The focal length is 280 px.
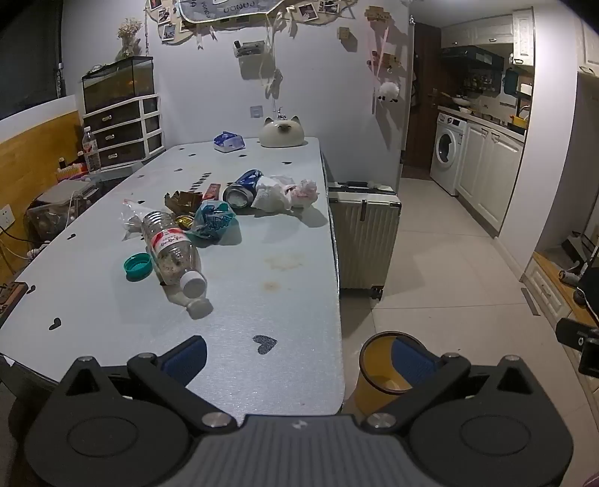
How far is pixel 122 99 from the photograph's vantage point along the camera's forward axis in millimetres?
842

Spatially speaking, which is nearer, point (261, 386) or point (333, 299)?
point (261, 386)

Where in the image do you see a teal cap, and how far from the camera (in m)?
(137, 266), 0.415 m

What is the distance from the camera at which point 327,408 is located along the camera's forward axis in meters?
0.245

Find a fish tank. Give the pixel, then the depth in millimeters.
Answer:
[119, 85], 802 millimeters

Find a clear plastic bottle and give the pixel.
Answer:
[172, 247]

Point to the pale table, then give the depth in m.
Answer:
(261, 307), 0.354 m

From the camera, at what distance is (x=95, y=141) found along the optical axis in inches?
35.75

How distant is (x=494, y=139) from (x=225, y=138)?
209.9cm

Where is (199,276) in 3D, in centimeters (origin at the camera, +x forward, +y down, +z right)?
(33.6, 0.3, -12.5)

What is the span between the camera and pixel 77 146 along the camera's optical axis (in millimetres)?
1050

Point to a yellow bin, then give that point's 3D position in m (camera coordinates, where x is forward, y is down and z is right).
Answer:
[382, 371], at (1.021, 0.383, 0.329)

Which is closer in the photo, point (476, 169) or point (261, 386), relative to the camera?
point (261, 386)

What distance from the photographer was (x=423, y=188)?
8.993 feet

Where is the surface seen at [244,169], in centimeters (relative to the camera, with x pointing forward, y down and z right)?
(80.7, -32.2, -16.8)

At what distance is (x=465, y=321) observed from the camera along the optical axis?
4.238ft

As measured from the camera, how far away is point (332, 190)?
119.6 cm

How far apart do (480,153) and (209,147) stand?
2.234 m

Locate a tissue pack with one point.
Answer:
(228, 141)

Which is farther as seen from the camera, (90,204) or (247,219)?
(90,204)

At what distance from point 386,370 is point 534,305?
48.19 inches

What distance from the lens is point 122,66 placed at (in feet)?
2.449

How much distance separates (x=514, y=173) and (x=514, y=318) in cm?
108.8
